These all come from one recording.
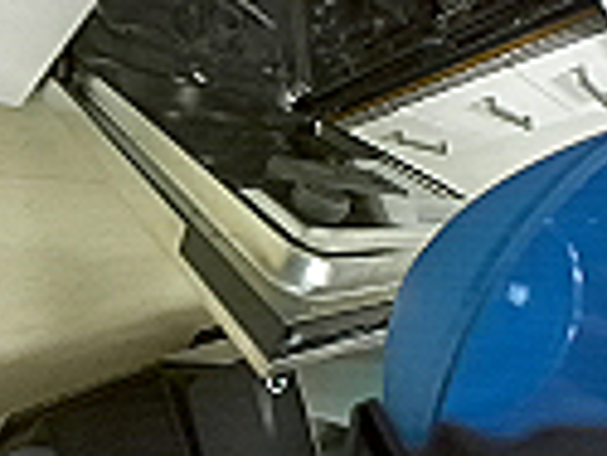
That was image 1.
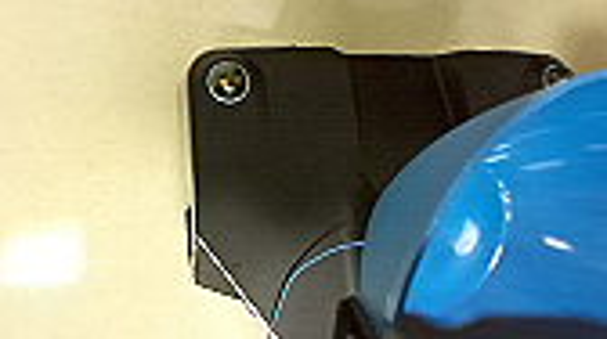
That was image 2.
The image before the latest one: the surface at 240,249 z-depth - 35 centimetres
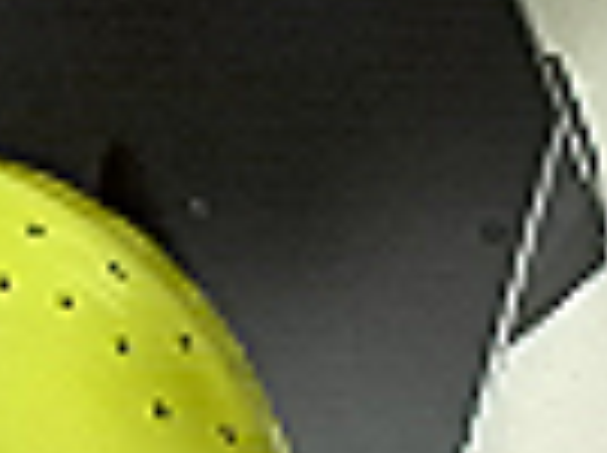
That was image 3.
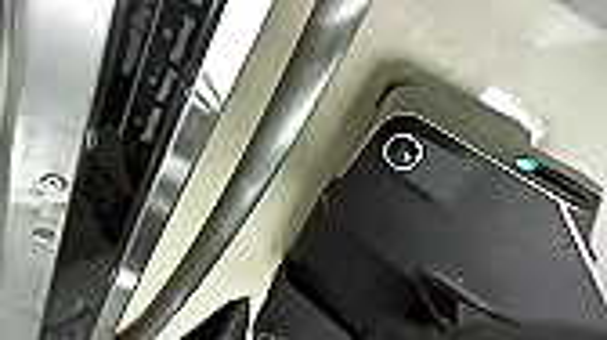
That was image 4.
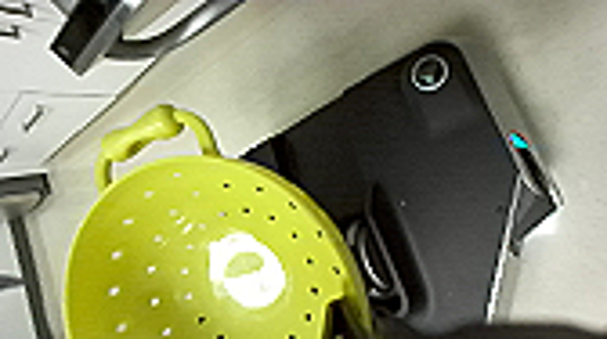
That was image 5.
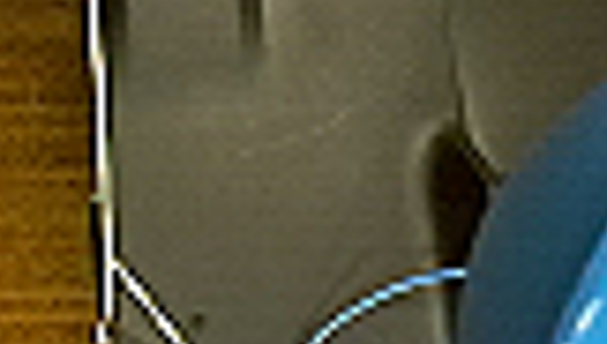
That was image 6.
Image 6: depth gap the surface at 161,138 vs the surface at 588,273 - 32 centimetres
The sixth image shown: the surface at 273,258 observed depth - 41 centimetres
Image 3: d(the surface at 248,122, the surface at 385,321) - 12 centimetres
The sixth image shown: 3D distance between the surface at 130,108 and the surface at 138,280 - 10 centimetres
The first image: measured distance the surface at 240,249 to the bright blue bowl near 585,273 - 24 centimetres
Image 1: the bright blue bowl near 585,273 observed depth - 20 centimetres
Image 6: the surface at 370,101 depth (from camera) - 44 centimetres
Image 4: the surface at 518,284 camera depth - 45 centimetres
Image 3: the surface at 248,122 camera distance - 42 centimetres
